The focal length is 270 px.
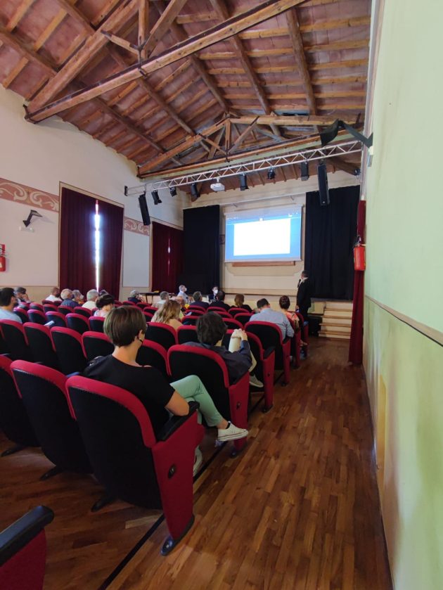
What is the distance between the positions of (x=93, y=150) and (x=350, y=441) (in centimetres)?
933

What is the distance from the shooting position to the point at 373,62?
2709mm

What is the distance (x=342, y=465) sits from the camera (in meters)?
1.86

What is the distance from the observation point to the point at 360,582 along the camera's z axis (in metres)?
1.14

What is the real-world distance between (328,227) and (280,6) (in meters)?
5.82

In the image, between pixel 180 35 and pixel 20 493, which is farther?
pixel 180 35

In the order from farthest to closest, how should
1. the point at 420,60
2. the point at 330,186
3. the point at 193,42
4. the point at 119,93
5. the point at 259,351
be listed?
the point at 330,186 > the point at 119,93 > the point at 193,42 > the point at 259,351 > the point at 420,60

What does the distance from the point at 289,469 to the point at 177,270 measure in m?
10.4

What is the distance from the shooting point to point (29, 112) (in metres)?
6.21

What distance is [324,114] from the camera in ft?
21.6

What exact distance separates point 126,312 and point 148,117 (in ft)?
27.1

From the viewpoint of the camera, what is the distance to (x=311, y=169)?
8.97 meters

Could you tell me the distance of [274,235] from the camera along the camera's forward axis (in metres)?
9.33

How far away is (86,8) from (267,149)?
15.7 ft

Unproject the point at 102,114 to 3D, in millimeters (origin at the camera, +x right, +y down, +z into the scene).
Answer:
(-3208, -4845, 7191)

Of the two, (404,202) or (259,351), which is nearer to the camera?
(404,202)

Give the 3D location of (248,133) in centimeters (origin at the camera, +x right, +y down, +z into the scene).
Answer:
(80, -476, 786)

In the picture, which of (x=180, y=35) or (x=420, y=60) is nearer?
(x=420, y=60)

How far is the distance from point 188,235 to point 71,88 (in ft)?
20.0

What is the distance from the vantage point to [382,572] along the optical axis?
118 centimetres

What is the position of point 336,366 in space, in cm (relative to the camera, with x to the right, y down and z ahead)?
(180, 112, 418)

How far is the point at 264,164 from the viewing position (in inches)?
335

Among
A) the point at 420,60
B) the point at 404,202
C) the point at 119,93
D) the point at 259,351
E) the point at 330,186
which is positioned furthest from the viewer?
the point at 330,186
